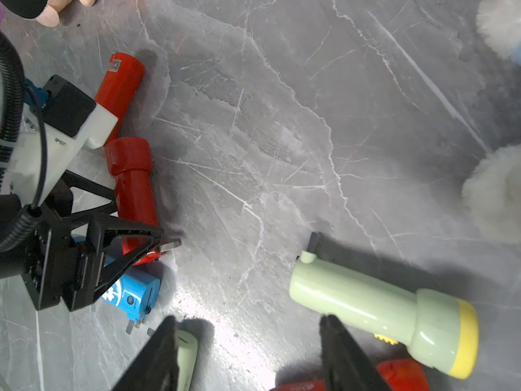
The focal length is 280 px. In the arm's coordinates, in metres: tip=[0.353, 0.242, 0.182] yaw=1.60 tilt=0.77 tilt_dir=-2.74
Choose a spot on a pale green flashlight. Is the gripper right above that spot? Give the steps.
Pale green flashlight: pixel (380, 313)
Spot straight below the gripper: (301, 283)
Error right in the image ≈ 0.054 m
Error up in the image ≈ -0.017 m
Image right, in the arm's axes = (cos(yaw), sin(yaw)) = (cos(1.60), sin(1.60)) = (-0.029, 1.000)
Image up, in the arm's axes = (-sin(yaw), cos(yaw)) = (-1.000, -0.029)
Move = error right * image right + error up * image up = 0.054 * (-0.029, 1.000) + (-0.017) * (-1.000, -0.029) = (0.015, 0.054) m
Goal = tip + move = (0.353, 0.242) + (0.015, 0.054) = (0.368, 0.296) m
Distance to move = sqrt(0.015^2 + 0.054^2) = 0.056 m
Lined up (within 0.02 m)? 0.056 >= 0.02, so no
